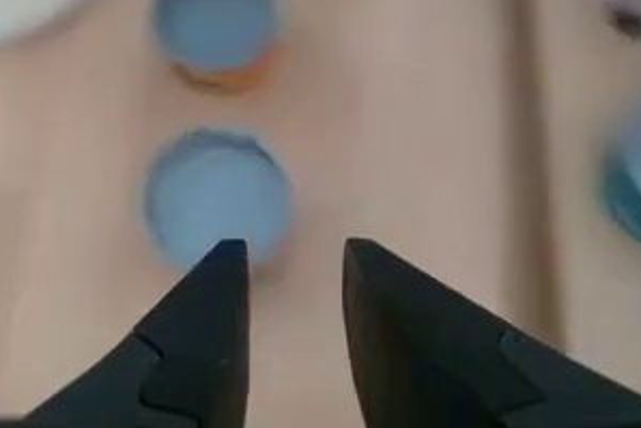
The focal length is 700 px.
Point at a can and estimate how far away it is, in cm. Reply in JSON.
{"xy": [218, 20], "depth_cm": 35.8}
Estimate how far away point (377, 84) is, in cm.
36.2
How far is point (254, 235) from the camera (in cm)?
28.8
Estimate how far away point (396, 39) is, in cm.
36.9
